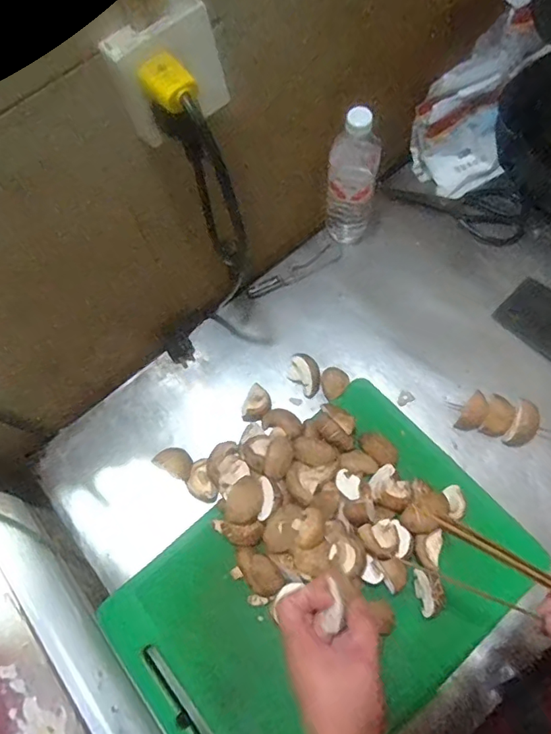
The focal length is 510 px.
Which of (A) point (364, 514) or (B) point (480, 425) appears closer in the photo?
(A) point (364, 514)

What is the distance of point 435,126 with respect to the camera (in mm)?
789

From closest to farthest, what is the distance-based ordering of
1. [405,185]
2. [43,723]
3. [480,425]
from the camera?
[43,723]
[480,425]
[405,185]

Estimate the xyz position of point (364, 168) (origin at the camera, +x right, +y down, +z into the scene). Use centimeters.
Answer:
(12.1, -27.1, 69.6)

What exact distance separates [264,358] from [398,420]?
0.706ft

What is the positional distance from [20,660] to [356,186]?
70.6 cm

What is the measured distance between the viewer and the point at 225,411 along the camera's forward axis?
0.75 metres

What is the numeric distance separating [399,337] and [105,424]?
1.502 ft

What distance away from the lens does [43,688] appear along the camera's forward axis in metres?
0.55

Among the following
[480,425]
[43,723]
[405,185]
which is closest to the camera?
[43,723]

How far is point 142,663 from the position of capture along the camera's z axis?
62.4 centimetres

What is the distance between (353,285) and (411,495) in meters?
0.34

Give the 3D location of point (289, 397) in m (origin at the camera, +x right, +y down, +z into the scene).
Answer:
(0.021, 0.045, 0.748)

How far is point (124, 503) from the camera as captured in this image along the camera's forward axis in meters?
0.72

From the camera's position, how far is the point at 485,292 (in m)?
0.78

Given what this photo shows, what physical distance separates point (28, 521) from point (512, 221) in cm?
84.0

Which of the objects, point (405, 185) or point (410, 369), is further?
point (405, 185)

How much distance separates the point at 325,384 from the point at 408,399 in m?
0.12

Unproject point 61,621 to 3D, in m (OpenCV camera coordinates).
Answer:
(-0.250, 0.297, 0.596)

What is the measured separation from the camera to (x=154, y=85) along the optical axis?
0.40 m

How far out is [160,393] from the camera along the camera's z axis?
0.76m

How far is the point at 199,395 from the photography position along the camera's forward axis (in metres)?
0.76
